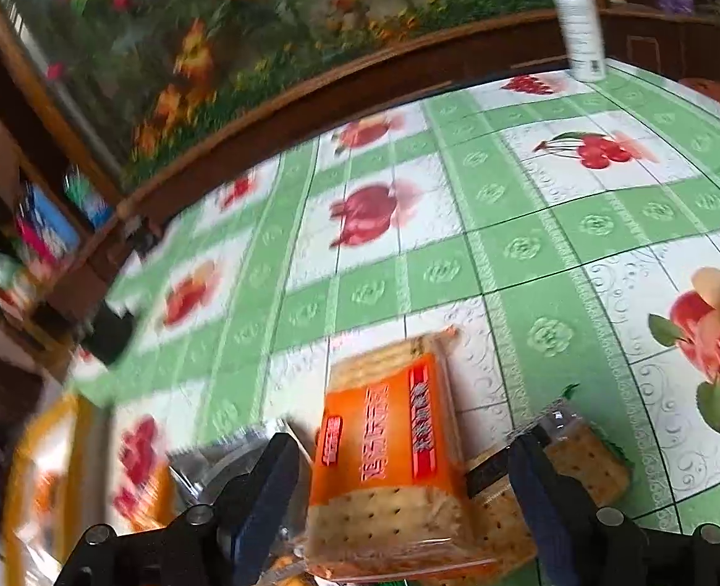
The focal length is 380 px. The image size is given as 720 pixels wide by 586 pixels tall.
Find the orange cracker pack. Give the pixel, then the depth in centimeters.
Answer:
[390,456], 12.6 centimeters

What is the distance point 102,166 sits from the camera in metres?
1.154

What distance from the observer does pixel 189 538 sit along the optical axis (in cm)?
6.1

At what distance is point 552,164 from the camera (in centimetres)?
26.1

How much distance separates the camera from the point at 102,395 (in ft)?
1.123

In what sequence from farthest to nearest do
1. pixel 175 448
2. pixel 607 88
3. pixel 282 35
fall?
1. pixel 282 35
2. pixel 607 88
3. pixel 175 448

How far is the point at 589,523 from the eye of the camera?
58 mm

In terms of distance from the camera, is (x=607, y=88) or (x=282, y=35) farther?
(x=282, y=35)

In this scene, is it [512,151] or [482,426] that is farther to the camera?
[512,151]

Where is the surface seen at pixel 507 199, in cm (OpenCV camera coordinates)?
(10.4, -7.0, 25.4)

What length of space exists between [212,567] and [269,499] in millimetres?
25

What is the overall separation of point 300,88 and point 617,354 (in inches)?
45.36

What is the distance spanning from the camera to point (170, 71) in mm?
980

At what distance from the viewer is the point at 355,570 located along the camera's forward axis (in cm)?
10.1

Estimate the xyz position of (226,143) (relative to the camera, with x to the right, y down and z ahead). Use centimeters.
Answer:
(-44.4, -49.5, 113.2)

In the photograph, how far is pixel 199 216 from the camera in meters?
0.529

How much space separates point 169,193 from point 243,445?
1312 millimetres

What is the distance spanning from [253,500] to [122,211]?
23.29 inches
